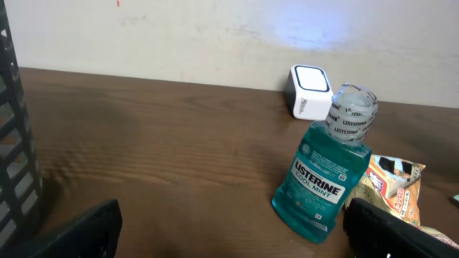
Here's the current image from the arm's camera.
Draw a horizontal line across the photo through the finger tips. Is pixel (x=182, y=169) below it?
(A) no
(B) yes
(A)
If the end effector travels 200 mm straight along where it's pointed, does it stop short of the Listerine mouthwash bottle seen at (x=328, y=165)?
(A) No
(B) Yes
(A)
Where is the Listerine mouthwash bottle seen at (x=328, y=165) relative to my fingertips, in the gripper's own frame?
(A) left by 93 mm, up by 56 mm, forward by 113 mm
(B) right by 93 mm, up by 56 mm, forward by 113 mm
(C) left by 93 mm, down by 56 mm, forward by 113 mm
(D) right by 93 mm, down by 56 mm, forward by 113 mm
(D)
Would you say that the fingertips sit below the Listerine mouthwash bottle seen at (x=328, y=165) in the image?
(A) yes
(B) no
(A)
